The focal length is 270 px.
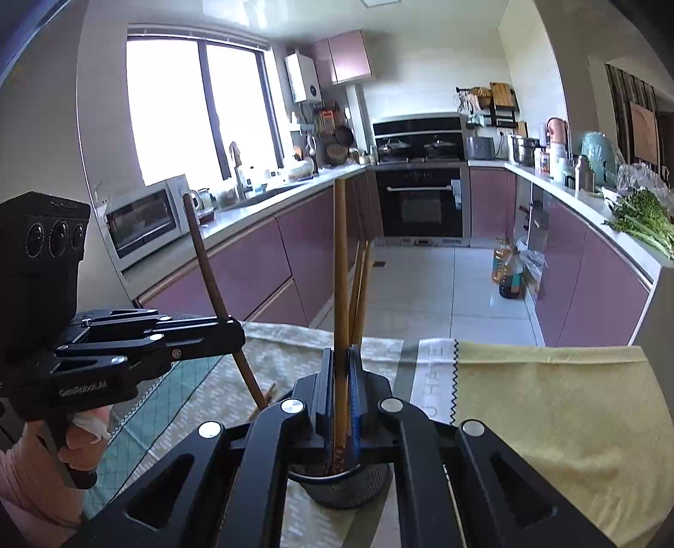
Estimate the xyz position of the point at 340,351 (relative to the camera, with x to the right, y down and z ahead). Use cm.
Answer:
(0.1, 3.5, 11.6)

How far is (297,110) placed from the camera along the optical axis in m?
2.137

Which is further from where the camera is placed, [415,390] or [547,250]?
[547,250]

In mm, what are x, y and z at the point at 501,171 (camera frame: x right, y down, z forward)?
(1346, -870, 1762)

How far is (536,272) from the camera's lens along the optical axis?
3.873 feet

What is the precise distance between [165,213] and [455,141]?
2375 mm

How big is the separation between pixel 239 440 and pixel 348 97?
9.894 feet

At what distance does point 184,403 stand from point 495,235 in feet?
8.091

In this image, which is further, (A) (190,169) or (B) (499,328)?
(A) (190,169)

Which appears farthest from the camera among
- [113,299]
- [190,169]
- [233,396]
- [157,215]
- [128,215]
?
[190,169]

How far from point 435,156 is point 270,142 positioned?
148.9 cm

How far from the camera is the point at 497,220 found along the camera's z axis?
6.512 feet

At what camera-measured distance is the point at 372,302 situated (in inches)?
69.22

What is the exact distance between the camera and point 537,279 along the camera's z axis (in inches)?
46.30

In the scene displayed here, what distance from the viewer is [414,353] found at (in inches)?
12.56

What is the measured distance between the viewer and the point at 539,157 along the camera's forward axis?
1.227 metres

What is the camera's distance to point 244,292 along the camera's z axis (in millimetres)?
1001

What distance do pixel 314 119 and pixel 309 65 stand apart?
2.009 feet

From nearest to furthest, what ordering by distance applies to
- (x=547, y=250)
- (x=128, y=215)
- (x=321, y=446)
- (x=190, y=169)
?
(x=321, y=446), (x=128, y=215), (x=547, y=250), (x=190, y=169)

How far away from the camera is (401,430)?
2.57 inches

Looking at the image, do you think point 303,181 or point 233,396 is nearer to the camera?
point 233,396

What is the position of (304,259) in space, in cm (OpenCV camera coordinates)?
(-17.4, -8.0, 143.2)

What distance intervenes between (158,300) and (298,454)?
0.779m
